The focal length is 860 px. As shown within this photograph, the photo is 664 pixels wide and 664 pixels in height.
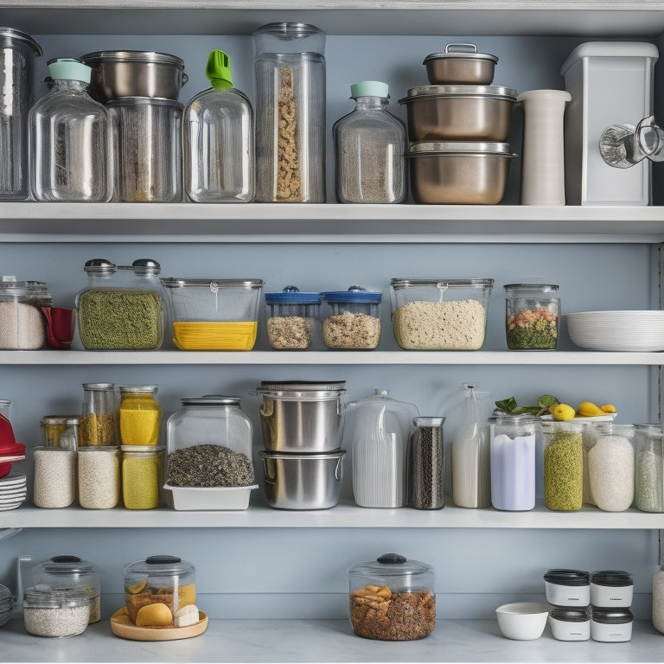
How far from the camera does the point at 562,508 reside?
1.86 meters

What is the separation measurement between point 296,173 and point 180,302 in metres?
0.38

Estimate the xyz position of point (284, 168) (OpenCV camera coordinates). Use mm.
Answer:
(-101, -353, 1845)

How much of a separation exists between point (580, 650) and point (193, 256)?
4.09 feet

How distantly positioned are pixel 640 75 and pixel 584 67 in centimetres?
13

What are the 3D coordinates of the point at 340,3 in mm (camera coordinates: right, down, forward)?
(17, -695, 1814)

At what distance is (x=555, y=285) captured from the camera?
6.27 feet

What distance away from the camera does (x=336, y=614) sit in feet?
6.75

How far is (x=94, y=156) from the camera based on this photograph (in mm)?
1818

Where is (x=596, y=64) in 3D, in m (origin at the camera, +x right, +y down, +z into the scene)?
(0.58, -0.59, 1.89)

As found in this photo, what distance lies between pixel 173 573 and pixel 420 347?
28.9 inches

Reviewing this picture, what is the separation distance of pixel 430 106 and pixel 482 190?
8.4 inches

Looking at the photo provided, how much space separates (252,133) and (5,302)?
65cm

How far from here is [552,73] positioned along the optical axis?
2.07 metres

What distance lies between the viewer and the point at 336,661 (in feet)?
5.69

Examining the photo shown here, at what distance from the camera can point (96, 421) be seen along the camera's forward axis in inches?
75.3

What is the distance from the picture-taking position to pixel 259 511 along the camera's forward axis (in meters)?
1.88

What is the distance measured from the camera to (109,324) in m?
1.85
